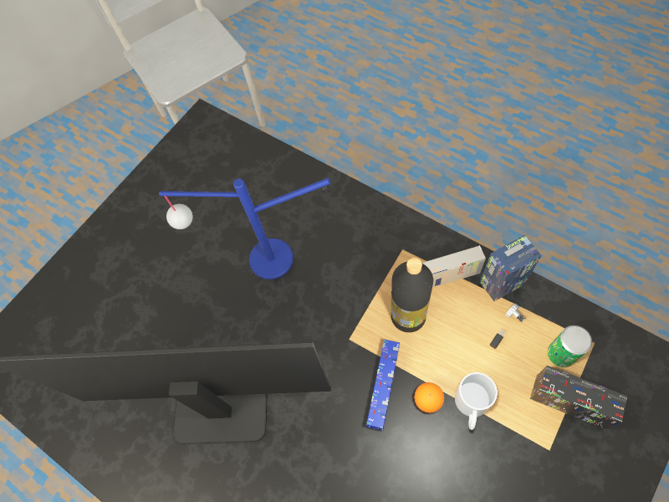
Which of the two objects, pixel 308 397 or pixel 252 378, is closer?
pixel 252 378

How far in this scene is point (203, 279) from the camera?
4.909 feet

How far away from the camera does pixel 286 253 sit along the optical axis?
1495 mm

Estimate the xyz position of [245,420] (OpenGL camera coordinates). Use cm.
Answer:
(-20.9, -39.7, -131.8)

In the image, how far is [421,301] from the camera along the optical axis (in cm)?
120.2

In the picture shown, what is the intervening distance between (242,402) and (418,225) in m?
0.64

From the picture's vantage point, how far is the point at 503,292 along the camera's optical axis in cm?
137.4

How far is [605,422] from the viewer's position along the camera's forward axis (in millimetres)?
1220

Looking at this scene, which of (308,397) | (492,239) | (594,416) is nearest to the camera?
(594,416)

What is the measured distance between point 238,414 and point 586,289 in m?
1.65

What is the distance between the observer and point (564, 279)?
2.37 meters

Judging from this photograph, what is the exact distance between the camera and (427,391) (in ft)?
4.14

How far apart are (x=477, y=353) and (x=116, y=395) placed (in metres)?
0.82

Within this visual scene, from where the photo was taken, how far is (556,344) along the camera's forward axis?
49.76 inches

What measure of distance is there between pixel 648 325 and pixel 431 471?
1467 mm

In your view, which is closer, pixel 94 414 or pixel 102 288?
pixel 94 414

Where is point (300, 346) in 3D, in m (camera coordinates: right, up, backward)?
(-0.054, -0.154, -0.904)
